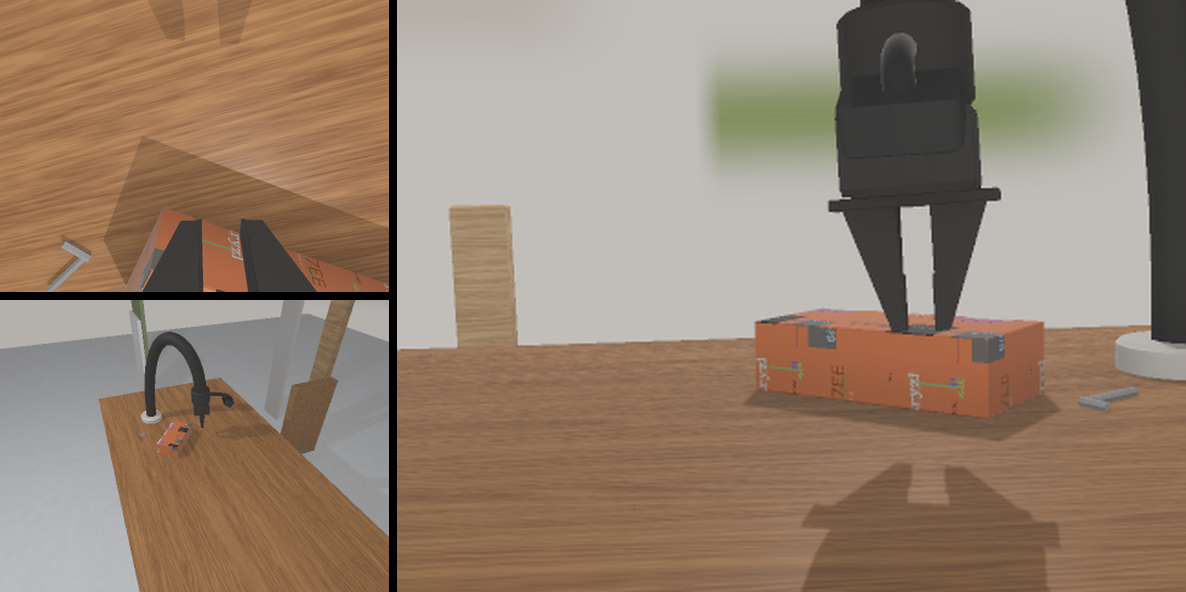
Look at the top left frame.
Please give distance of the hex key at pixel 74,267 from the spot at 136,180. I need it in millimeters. ~82 mm
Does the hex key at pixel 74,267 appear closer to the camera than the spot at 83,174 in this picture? No
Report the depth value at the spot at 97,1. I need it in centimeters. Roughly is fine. ~14 cm
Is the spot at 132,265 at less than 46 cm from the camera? Yes
